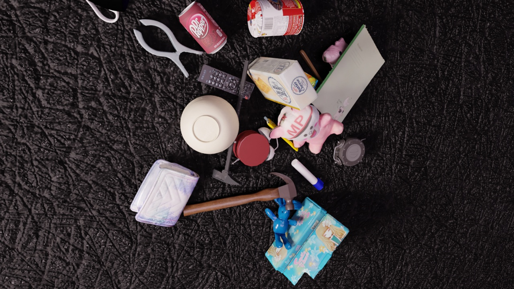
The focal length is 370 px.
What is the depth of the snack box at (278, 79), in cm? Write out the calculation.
Edges: (264, 56), (301, 109)
Physical size ≈ 15.6 cm
Size in the image = √((301 - 264)² + (109 - 56)²) = 65 px
Depth = focal length · physical size / size in the image = 370 · 15.6 / 65 = 88.8 cm
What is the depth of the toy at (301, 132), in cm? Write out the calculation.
Edges: (281, 110), (341, 132)
Physical size ≈ 17.7 cm
Size in the image = √((341 - 281)² + (132 - 110)²) = 64 px
Depth = focal length · physical size / size in the image = 370 · 17.7 / 64 = 102.3 cm
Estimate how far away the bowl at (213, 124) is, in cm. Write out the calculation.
Edges: (179, 124), (239, 124)
Physical size ≈ 14.6 cm
Size in the image = 239 - 179 = 60 px
Depth = focal length · physical size / size in the image = 370 · 14.6 / 60 = 90.0 cm
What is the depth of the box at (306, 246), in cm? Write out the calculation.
Edges: (328, 213), (283, 274)
Physical size ≈ 22.3 cm
Size in the image = √((328 - 283)² + (274 - 213)²) = 76 px
Depth = focal length · physical size / size in the image = 370 · 22.3 / 76 = 108.6 cm
